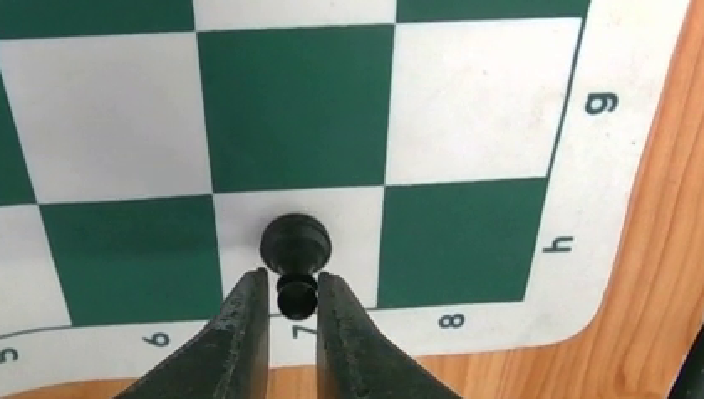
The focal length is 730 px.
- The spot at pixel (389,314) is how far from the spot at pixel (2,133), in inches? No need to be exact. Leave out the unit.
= 4
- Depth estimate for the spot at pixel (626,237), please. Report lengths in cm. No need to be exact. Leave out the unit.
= 18
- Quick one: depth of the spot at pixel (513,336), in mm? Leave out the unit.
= 193
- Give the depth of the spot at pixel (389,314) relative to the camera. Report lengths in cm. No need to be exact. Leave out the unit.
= 18
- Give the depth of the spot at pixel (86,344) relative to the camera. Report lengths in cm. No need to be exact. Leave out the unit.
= 17
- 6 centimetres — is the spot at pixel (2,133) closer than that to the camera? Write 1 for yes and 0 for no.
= 0
